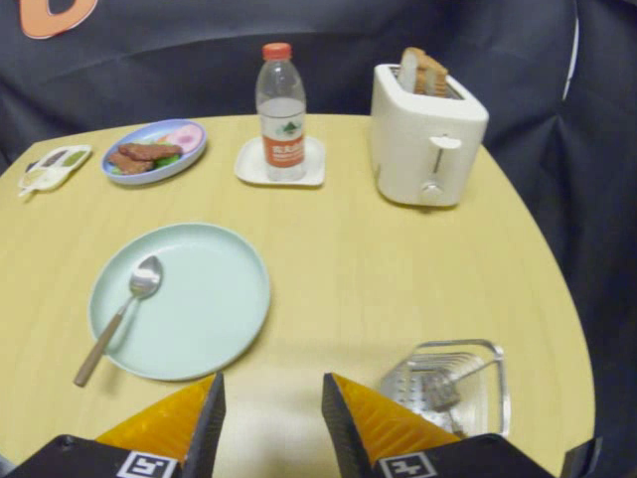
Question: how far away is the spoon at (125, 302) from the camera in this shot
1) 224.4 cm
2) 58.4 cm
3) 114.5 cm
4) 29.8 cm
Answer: 4)

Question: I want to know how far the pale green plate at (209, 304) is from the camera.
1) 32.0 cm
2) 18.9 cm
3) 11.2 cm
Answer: 1)

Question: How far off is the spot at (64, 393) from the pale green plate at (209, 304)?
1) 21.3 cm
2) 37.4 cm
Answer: 1)

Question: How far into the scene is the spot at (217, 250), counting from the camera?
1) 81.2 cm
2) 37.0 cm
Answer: 2)

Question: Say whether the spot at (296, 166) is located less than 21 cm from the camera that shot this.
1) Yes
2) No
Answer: 2)

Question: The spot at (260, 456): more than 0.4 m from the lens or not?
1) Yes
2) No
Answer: 2)

